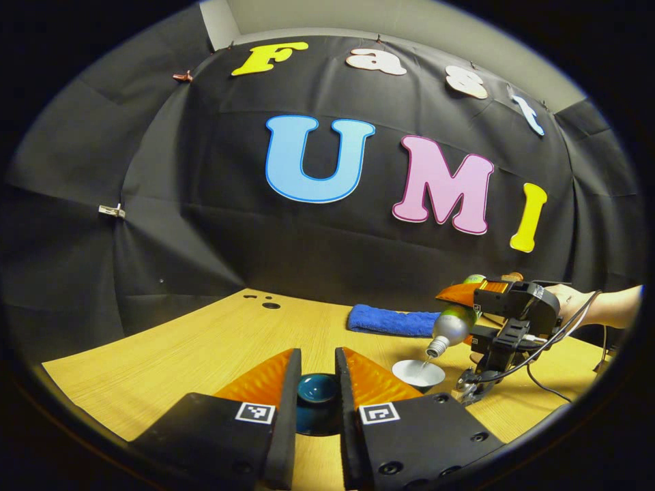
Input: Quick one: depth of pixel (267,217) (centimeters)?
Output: Approx. 66.9 cm.
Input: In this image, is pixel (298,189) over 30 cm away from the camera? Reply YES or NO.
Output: YES.
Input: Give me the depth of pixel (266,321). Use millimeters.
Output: Approx. 502 mm.
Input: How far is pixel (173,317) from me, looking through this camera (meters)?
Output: Approx. 0.579 m.
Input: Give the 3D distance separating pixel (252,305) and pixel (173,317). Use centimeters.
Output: Approx. 31.0 cm.
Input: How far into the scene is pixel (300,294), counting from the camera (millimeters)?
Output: Approx. 751 mm.
